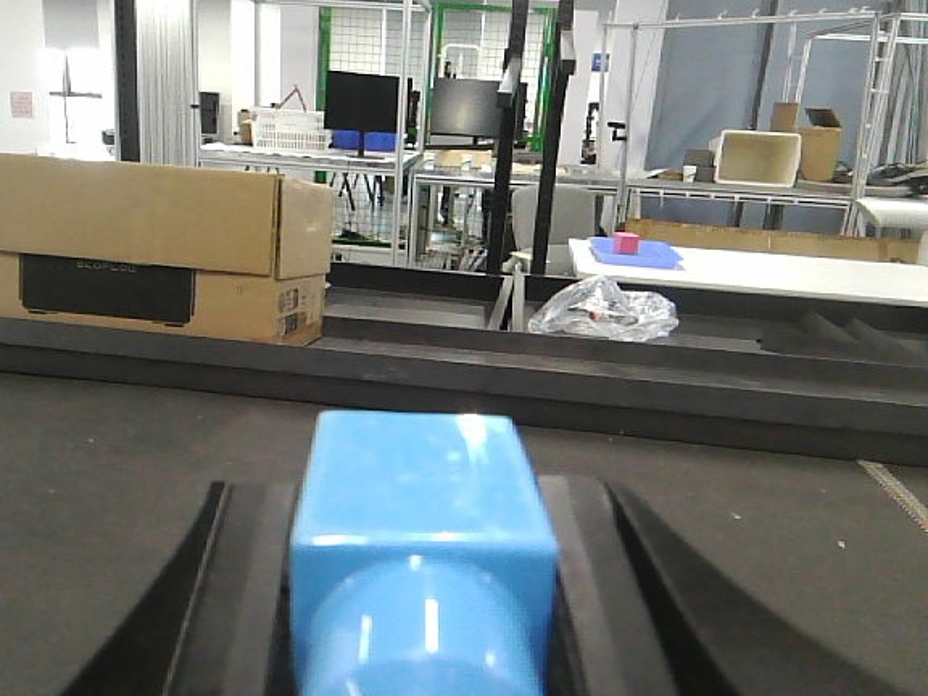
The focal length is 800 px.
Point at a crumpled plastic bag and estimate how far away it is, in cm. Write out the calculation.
Location: (604, 306)
Edges: (547, 302), (677, 314)
Size in pixels = sqrt((677 - 547)^2 + (314 - 302)^2) = 131 px
True size ≈ 25.3 cm
Depth = focal length * true size / size in pixels = 800 * 25.3 / 131 = 154.5 cm
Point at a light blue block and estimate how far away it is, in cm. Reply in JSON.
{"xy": [424, 453], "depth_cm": 10.5}
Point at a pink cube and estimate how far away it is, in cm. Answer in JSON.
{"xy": [625, 244], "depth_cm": 213.6}
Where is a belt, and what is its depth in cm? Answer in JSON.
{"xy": [76, 463], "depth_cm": 82.8}
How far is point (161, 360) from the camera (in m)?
1.023
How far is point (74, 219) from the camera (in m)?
1.012
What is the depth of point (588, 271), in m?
1.917
